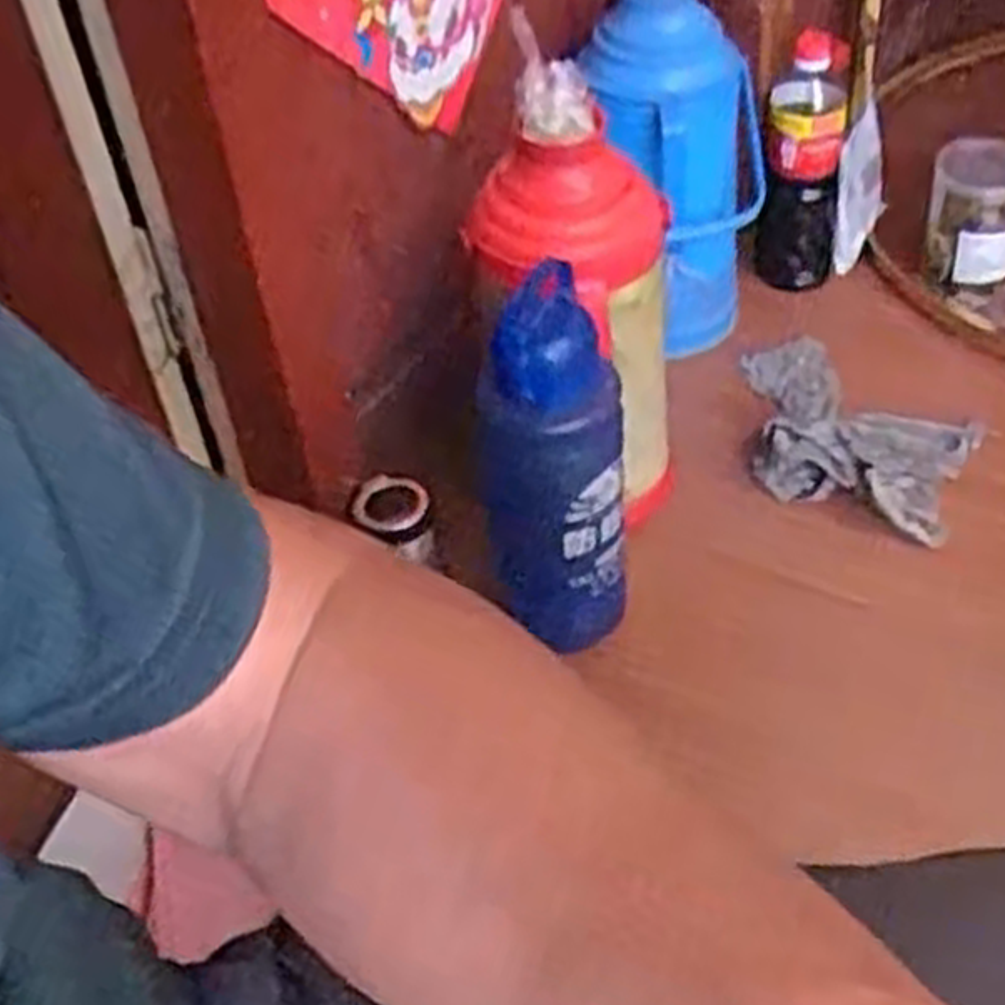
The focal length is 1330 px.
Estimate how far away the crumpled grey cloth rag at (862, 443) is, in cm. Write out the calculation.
Opposite edges: (741, 358), (975, 451)
Actual size ≈ 23.5 cm
Size in the image = √((975 - 741)² + (451 - 358)²) = 252 px
Depth = focal length · actual size / size in the image = 1330 · 23.5 / 252 = 124.0 cm
